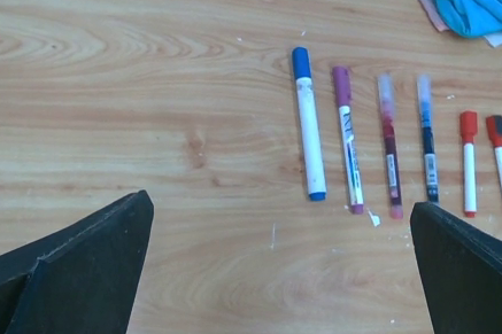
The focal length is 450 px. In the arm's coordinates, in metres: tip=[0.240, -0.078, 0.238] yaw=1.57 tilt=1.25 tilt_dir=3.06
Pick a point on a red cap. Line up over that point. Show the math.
Red cap: pixel (470, 123)
Going straight down, the gripper lands at: (212, 272)
Gap right in the image ≈ 0.239 m
Gap up in the image ≈ 0.152 m
Image right, in the arm's axes = (cos(yaw), sin(yaw)) = (cos(1.57), sin(1.57)) = (0.001, 1.000)
Image up, in the arm's axes = (-sin(yaw), cos(yaw)) = (-1.000, 0.001)
Move = gap right × image right + gap up × image up = 0.239 × (0.001, 1.000) + 0.152 × (-1.000, 0.001) = (-0.152, 0.239) m
Goal = tip + move = (0.240, -0.078) + (-0.152, 0.239) = (0.088, 0.161) m
Length of the move = √((-0.152)² + 0.239²) = 0.283 m
Lined up before moving (within 0.02 m)? 0.283 ≥ 0.02, so no
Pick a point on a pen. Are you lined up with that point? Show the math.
Pen: pixel (341, 83)
Going straight down, the gripper lands at: (212, 272)
Gap right in the image ≈ 0.105 m
Gap up in the image ≈ 0.177 m
Image right, in the arm's axes = (cos(yaw), sin(yaw)) = (cos(1.57), sin(1.57)) = (0.001, 1.000)
Image up, in the arm's axes = (-sin(yaw), cos(yaw)) = (-1.000, 0.001)
Move = gap right × image right + gap up × image up = 0.105 × (0.001, 1.000) + 0.177 × (-1.000, 0.001) = (-0.177, 0.105) m
Goal = tip + move = (0.240, -0.078) + (-0.177, 0.105) = (0.063, 0.027) m
Length of the move = √((-0.177)² + 0.105²) = 0.206 m
Lined up (within 0.02 m)? 0.206 ≥ 0.02, so no
